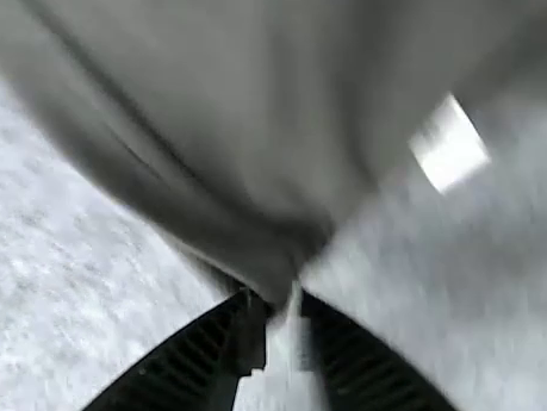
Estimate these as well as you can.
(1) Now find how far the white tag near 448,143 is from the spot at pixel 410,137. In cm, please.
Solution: 1.4 cm
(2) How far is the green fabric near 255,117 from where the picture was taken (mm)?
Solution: 155 mm
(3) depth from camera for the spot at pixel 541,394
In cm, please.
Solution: 20.4 cm
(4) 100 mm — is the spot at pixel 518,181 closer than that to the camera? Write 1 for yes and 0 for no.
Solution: 0
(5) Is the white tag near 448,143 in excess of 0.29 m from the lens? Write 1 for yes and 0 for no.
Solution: 0
